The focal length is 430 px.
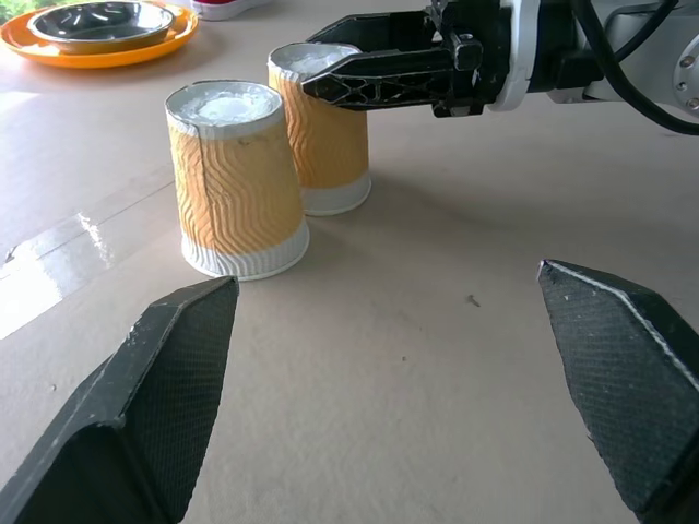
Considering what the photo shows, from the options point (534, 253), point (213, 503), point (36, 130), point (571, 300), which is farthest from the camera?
point (36, 130)

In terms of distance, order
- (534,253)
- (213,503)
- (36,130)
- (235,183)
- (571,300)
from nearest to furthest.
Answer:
(571,300)
(213,503)
(235,183)
(534,253)
(36,130)

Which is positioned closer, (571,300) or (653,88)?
(571,300)

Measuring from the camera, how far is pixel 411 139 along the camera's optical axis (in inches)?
13.68

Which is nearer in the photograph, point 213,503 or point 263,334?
point 213,503

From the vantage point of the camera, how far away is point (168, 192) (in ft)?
0.935

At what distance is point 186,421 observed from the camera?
0.072 meters

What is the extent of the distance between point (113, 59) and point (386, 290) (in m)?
0.374

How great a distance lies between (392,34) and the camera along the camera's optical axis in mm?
254

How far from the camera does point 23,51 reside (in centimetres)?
41.4

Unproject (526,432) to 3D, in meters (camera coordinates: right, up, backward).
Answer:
(0.072, -0.069, -0.174)

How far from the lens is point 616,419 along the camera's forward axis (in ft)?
0.240

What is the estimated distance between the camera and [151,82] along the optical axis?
413 millimetres

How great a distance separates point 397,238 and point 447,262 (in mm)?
34

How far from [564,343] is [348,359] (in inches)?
4.73

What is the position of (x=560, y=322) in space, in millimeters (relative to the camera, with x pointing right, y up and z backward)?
(45, -13, -91)

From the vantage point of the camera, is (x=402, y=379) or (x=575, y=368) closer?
(x=575, y=368)

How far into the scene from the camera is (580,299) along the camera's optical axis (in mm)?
83

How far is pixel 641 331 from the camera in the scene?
67mm

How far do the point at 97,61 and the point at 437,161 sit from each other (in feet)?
1.116

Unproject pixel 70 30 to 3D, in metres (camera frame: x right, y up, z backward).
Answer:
(-0.297, 0.247, -0.458)

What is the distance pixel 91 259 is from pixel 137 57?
281 mm

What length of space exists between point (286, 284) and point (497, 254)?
12.2cm
